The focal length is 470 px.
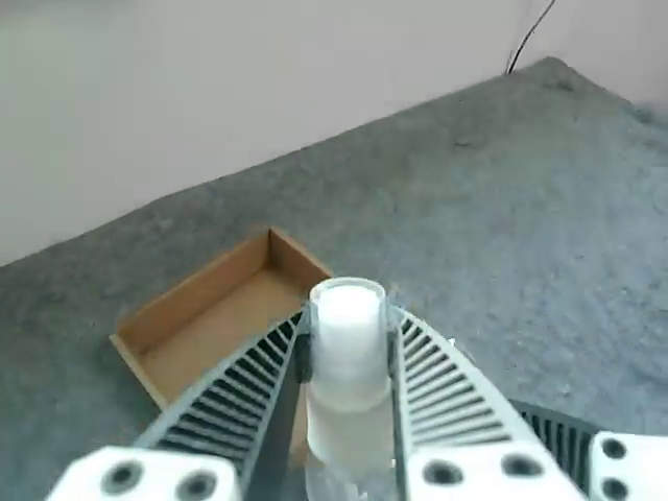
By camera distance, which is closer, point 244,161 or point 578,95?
point 244,161

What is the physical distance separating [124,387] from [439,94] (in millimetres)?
507

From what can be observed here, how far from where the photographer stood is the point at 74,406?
0.347 m

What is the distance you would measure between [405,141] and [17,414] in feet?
1.499

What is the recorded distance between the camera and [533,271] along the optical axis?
1.389 ft

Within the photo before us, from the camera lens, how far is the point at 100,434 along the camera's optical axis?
0.333 meters

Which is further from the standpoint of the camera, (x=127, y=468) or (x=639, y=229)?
(x=639, y=229)

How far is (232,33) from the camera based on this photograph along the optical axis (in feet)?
1.388

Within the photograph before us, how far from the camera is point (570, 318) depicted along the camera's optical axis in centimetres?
39.0

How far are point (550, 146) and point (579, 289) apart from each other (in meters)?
0.212

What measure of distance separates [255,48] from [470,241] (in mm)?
273

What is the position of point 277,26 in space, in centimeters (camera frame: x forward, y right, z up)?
(44.3, -5.3, 20.9)

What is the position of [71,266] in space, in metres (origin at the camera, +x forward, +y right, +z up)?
(0.436, -0.242, -0.016)

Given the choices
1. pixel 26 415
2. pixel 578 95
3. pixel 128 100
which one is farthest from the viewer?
pixel 578 95

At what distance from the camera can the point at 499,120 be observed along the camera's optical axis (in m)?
0.589

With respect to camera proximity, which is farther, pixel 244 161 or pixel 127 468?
pixel 244 161

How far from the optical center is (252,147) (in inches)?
20.18

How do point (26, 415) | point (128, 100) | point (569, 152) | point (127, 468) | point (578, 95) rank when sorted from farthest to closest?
point (578, 95) → point (569, 152) → point (128, 100) → point (26, 415) → point (127, 468)

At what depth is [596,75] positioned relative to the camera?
32.14 inches

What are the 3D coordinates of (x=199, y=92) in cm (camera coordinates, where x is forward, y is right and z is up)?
(44.1, -12.5, 14.7)

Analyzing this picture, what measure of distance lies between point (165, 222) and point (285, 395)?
402 millimetres

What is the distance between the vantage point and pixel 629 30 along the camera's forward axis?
0.785 meters

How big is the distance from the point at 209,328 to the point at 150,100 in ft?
0.685
